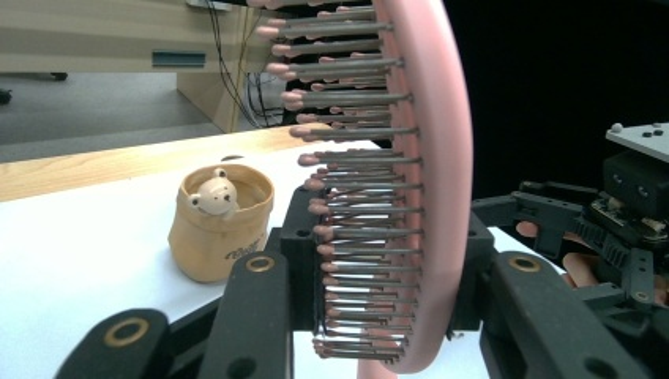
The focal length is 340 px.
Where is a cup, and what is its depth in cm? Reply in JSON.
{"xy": [221, 229], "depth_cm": 26.5}
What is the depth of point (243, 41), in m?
1.520
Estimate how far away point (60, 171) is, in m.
0.381
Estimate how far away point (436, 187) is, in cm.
6.5
